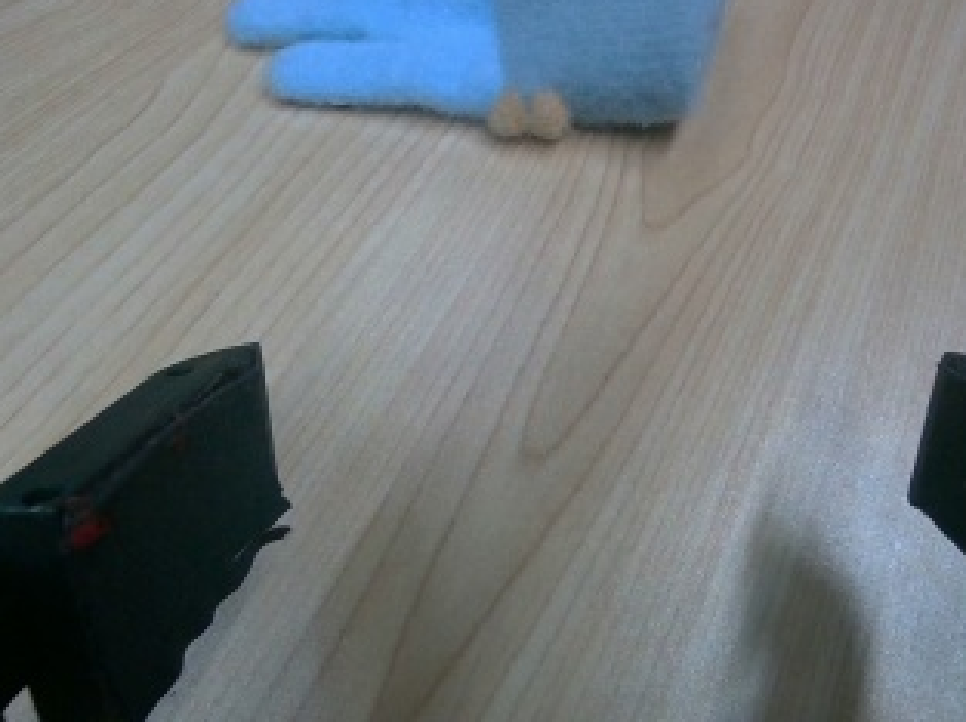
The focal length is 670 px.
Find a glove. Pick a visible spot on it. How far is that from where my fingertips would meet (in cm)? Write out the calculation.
Where the fingertips would meet: pixel (591, 390), depth ≈ 11.2 cm
Glove: pixel (538, 57), depth ≈ 14.7 cm
Forward = object depth − fingertip depth = 14.7 − 11.2 = 3.5 cm
Right of the fingertips ≈ -0.8 cm
Down from the fingertips ≈ -7.2 cm
Straight-line distance = √(forward² + right² + down²) = √(3.5² + (-0.8)² + (-7.2)²) = 8.0 cm
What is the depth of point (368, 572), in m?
0.106
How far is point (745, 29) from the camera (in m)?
0.179
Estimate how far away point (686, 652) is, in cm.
9.9
